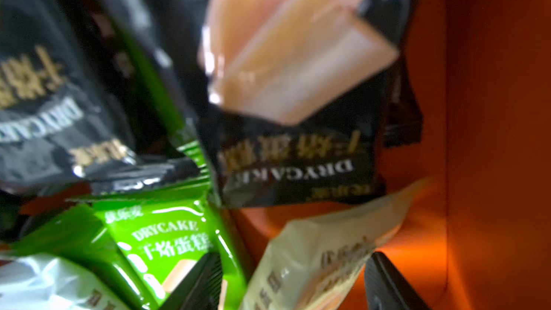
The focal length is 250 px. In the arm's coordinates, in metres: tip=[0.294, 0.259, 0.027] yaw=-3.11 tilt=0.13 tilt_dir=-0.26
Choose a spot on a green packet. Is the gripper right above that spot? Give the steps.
Green packet: pixel (170, 233)
Spot straight below the gripper: (295, 274)
Error right in the image ≈ -0.045 m
Error up in the image ≈ 0.016 m
Image right, in the arm's axes = (cos(yaw), sin(yaw)) = (cos(-3.11), sin(-3.11)) = (-1.000, -0.032)
Image up, in the arm's axes = (-sin(yaw), cos(yaw)) = (0.032, -1.000)
Move = error right × image right + error up × image up = -0.045 × (-1.000, -0.032) + 0.016 × (0.032, -1.000) = (0.046, -0.015) m
Target = tip + move = (0.294, 0.259) + (0.046, -0.015) = (0.340, 0.244) m
Length of the move = √(0.046² + (-0.015)²) = 0.048 m
Lined up (within 0.02 m)? 0.048 ≥ 0.02, so no
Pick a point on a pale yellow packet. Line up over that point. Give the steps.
Pale yellow packet: pixel (311, 269)
Spot straight below the gripper: (295, 274)
Error right in the image ≈ 0.005 m
Error up in the image ≈ 0.026 m
Image right, in the arm's axes = (cos(yaw), sin(yaw)) = (cos(-3.11), sin(-3.11)) = (-1.000, -0.032)
Image up, in the arm's axes = (-sin(yaw), cos(yaw)) = (0.032, -1.000)
Move = error right × image right + error up × image up = 0.005 × (-1.000, -0.032) + 0.026 × (0.032, -1.000) = (-0.004, -0.026) m
Target = tip + move = (0.294, 0.259) + (-0.004, -0.026) = (0.290, 0.233) m
Length of the move = √((-0.004)² + (-0.026)²) = 0.026 m
Lined up to begin with (within 0.02 m)? 0.026 ≥ 0.02, so no
